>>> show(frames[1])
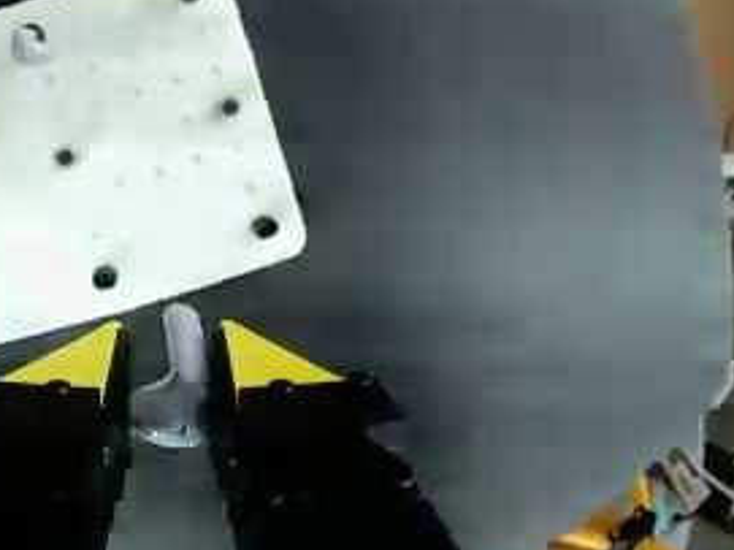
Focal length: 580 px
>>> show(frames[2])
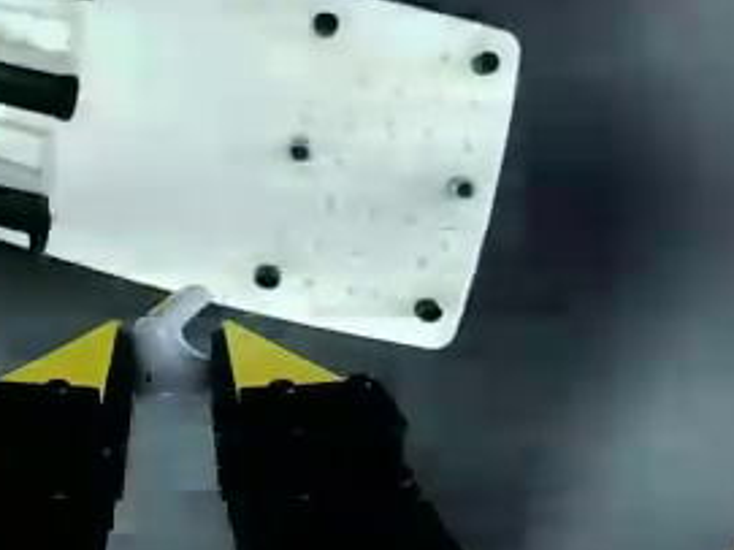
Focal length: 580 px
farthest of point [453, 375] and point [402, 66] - Point [453, 375]
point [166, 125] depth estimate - 24.8 cm
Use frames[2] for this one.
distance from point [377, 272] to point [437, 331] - 4.5 cm
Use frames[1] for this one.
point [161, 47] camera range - 24.1 cm
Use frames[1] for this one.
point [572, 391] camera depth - 40.1 cm
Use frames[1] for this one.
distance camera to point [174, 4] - 23.9 cm
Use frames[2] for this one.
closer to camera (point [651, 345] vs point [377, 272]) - Point [377, 272]
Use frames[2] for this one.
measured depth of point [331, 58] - 25.3 cm
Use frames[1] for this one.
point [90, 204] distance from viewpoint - 24.4 cm
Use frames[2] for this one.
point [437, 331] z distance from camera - 29.1 cm
